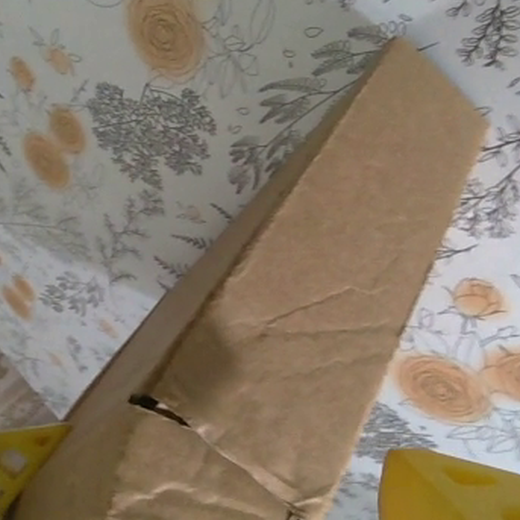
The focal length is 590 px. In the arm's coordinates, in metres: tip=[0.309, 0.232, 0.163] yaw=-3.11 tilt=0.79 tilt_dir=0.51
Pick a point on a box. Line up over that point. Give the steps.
Box: pixel (291, 347)
Where the gripper would land: (296, 353)
Error right in the picture ≈ -0.002 m
Error up in the picture ≈ -0.003 m
Picture right, in the arm's axes = (cos(yaw), sin(yaw)) = (cos(-3.11), sin(-3.11)) = (-1.000, -0.032)
Picture up, in the arm's axes = (-sin(yaw), cos(yaw)) = (0.032, -1.000)
Move = error right × picture right + error up × picture up = -0.002 × (-1.000, -0.032) + (-0.003) × (0.032, -1.000) = (0.002, 0.003) m
Goal = tip + move = (0.309, 0.232) + (0.002, 0.003) = (0.311, 0.235) m
Distance to move = √(0.002² + 0.003²) = 0.004 m
Lined up before moving (within 0.02 m)? 0.004 < 0.02, so yes
